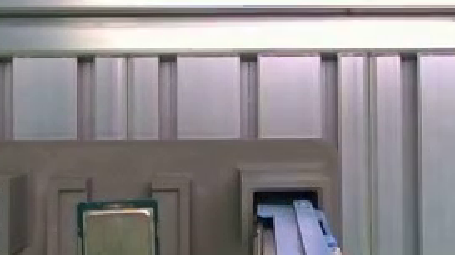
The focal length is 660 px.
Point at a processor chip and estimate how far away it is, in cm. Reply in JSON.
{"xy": [120, 229], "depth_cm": 29.7}
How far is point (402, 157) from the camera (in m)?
0.33
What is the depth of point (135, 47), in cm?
32.1
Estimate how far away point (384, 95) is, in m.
0.33
